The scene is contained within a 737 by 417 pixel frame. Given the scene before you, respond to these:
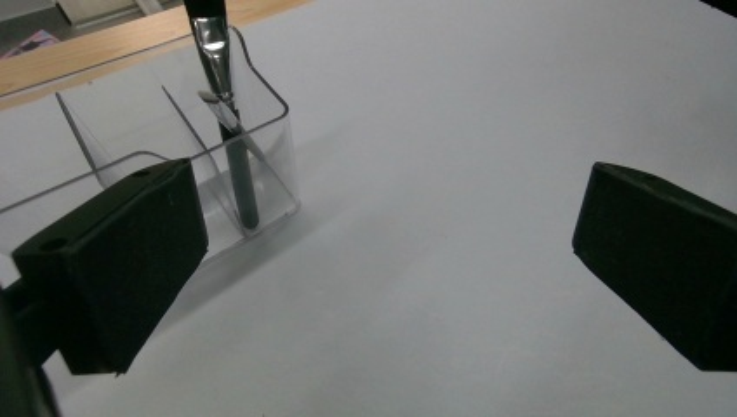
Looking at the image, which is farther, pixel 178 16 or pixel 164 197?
pixel 178 16

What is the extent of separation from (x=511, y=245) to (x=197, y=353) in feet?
0.653

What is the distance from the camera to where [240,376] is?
19.6cm

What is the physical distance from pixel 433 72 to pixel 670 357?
26.8 cm

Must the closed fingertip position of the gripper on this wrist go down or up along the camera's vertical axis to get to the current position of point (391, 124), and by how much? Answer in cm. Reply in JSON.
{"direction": "up", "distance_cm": 6.3}

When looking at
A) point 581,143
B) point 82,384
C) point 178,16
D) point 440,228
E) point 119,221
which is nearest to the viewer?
point 119,221

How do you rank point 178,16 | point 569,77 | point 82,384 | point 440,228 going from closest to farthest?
point 82,384, point 440,228, point 569,77, point 178,16

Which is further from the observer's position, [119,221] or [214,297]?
[214,297]

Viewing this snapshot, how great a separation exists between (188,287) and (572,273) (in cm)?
23.7

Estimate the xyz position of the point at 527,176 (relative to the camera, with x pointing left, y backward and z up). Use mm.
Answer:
(-118, -281, 24)

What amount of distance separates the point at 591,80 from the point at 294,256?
1.024ft

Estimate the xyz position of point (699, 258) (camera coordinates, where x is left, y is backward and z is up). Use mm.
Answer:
(-55, -63, -8)

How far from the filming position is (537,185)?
277mm

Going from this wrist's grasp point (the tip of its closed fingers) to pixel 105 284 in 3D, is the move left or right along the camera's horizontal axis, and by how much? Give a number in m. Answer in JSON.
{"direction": "left", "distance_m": 0.047}

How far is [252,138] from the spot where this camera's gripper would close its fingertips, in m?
0.094

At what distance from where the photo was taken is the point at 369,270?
0.233 metres

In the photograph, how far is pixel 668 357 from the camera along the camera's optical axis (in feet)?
0.706

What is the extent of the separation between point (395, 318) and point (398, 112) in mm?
169

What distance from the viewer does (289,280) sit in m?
0.226

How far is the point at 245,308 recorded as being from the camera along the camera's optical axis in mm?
215

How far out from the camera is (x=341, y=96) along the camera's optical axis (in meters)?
0.314

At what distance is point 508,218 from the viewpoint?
0.852ft

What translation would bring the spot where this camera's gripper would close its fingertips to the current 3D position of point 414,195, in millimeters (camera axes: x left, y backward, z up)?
(-27, -158, 5)

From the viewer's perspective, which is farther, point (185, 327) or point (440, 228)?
point (440, 228)

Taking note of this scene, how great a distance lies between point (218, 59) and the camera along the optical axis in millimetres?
186

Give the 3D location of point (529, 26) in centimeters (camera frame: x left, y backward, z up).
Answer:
(-16.5, -38.5, 18.7)

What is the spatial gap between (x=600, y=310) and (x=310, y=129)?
232 millimetres
